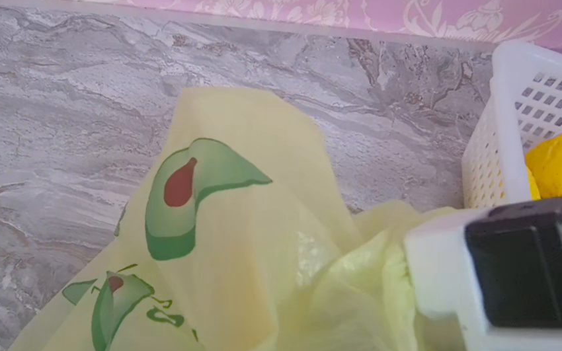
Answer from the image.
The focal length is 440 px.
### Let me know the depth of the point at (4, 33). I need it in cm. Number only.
39.0

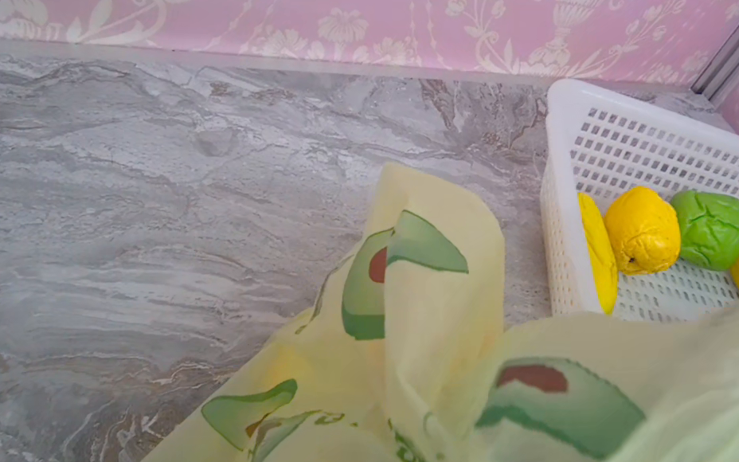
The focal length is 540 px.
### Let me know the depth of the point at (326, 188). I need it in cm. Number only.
45.6

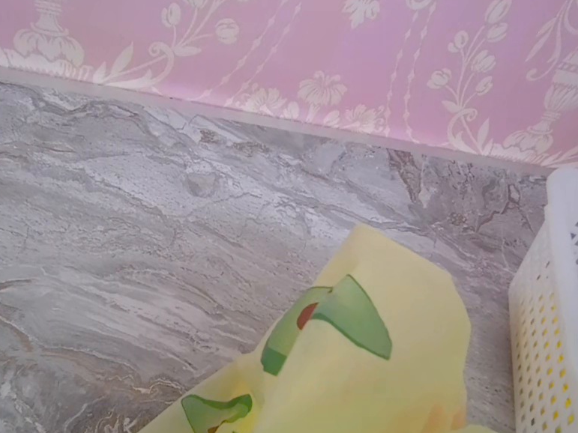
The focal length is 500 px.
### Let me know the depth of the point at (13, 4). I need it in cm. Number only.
44.1

